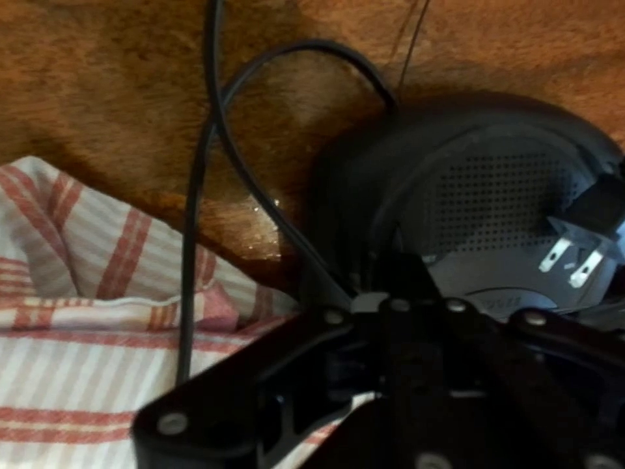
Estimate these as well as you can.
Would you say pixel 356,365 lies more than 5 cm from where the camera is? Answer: yes
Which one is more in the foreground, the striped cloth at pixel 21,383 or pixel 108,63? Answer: The striped cloth at pixel 21,383 is closer.
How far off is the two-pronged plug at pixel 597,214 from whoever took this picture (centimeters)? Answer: Looks like 16 cm.
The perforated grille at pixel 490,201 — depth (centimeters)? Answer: Depth: 17 cm.
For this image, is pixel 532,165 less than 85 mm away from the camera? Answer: no
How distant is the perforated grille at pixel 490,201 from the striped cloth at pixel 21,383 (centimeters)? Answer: About 16 cm apart.
